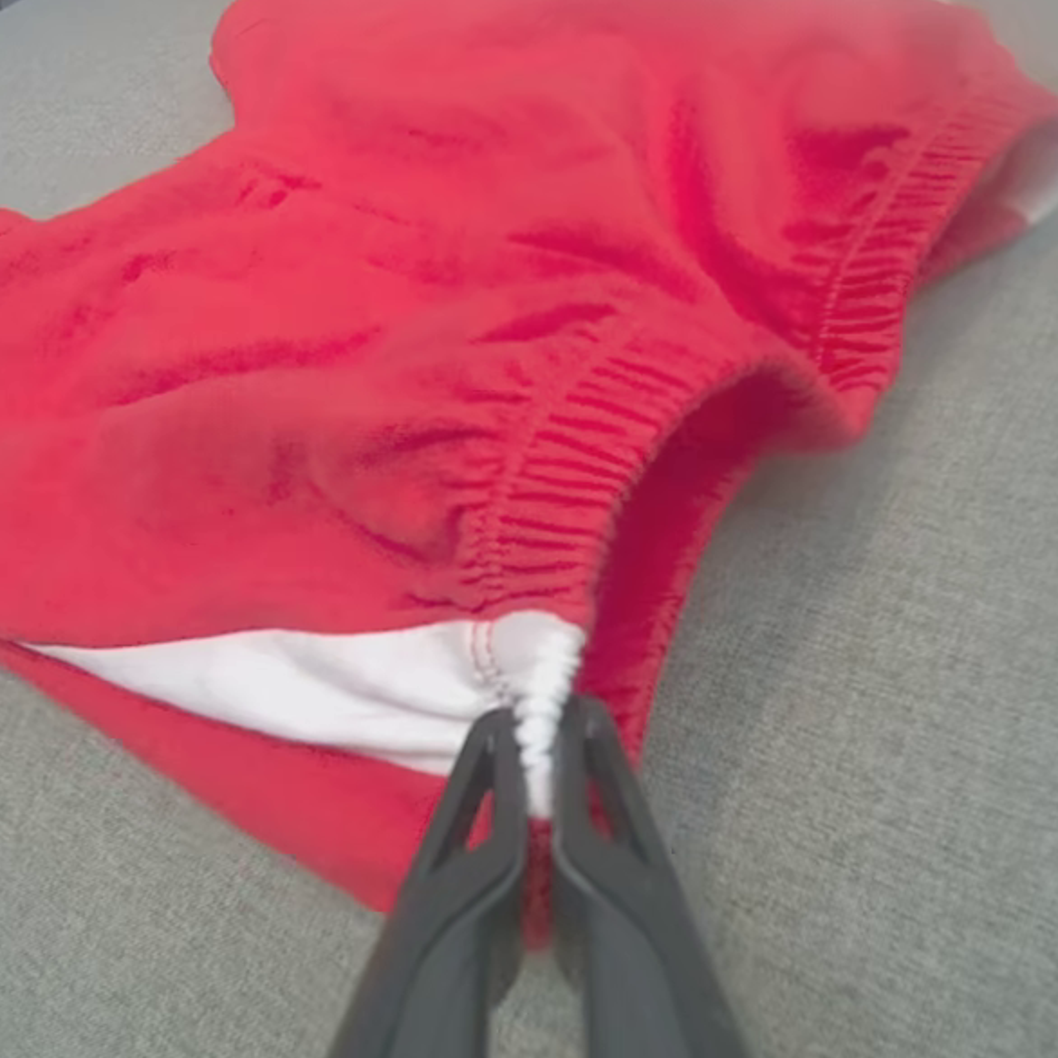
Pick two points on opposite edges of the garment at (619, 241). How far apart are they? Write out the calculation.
Real size ~ 25.2 cm
Endpoints: (15, 671), (951, 6)
Size in the image = sqrt((951 - 15)**2 + (671 - 6)**2) = 1148 px
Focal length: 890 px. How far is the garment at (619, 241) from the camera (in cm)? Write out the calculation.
Distance from the camera = focal length * real size / size in the image = 890 * 25.2 / 1148 = 19.5 cm
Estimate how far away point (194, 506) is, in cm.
17.3
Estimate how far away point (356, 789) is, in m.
0.140
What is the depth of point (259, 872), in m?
0.168
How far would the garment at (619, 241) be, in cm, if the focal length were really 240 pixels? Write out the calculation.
Distance from the camera = focal length * real size / size in the image = 240 * 25.2 / 1148 = 5.3 cm
